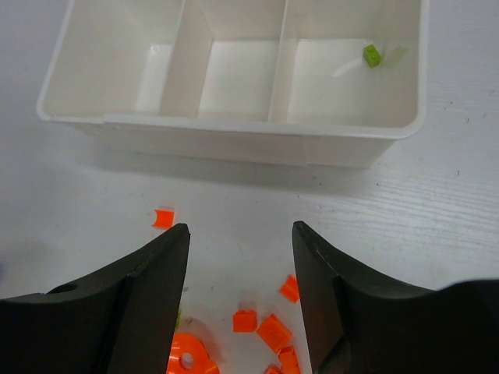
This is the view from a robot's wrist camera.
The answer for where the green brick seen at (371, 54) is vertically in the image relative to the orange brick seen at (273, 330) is up.
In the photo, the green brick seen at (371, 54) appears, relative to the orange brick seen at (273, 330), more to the right.
